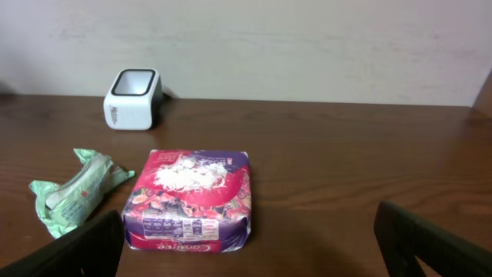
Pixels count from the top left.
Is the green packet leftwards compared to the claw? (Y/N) Y
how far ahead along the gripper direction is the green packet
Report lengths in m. roughly 0.143 m
